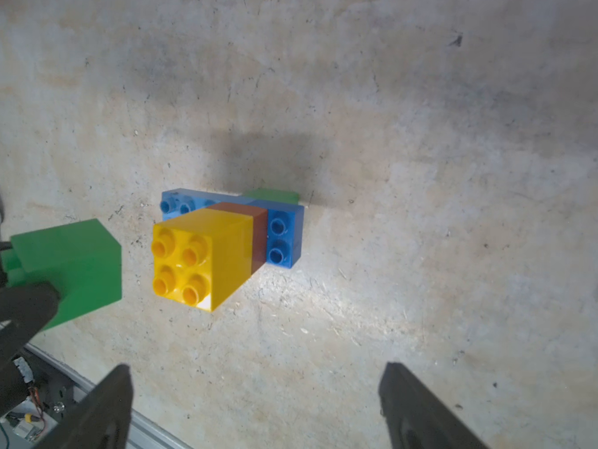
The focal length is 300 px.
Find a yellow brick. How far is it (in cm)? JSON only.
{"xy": [202, 242], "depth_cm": 12.4}
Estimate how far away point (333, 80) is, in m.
0.202
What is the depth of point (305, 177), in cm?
22.1
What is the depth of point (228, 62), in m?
0.233
